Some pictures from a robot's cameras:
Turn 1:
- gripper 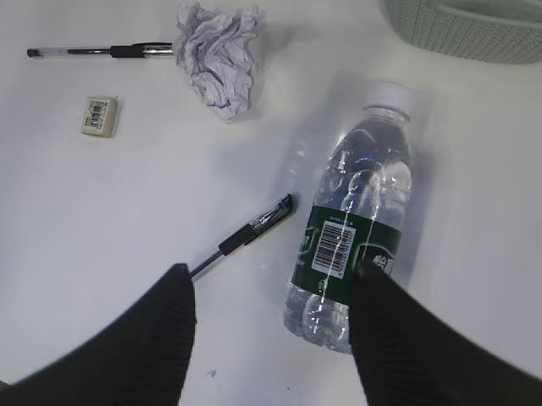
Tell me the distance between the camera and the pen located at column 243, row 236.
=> 31.7 centimeters
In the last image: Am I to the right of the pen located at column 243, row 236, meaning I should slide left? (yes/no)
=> yes
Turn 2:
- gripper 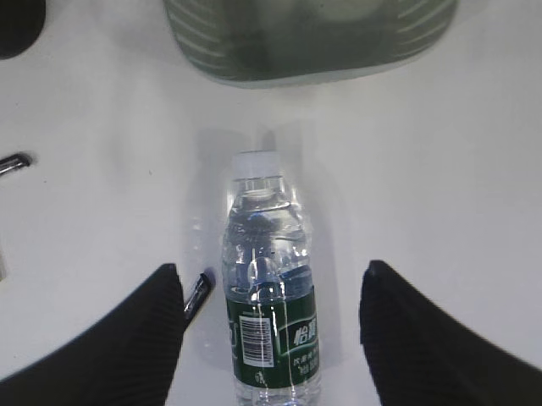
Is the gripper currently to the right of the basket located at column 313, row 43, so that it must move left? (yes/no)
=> no
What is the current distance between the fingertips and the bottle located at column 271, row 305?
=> 14.7 centimeters
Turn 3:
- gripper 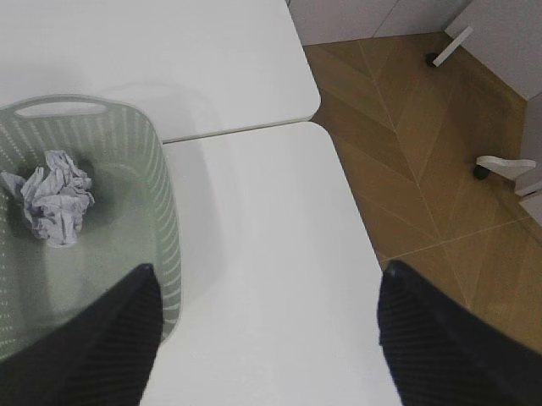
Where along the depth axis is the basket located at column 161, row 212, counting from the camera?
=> 39.7 centimeters
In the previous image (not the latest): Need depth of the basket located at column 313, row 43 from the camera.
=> 29.2 centimeters
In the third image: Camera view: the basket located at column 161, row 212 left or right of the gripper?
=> left
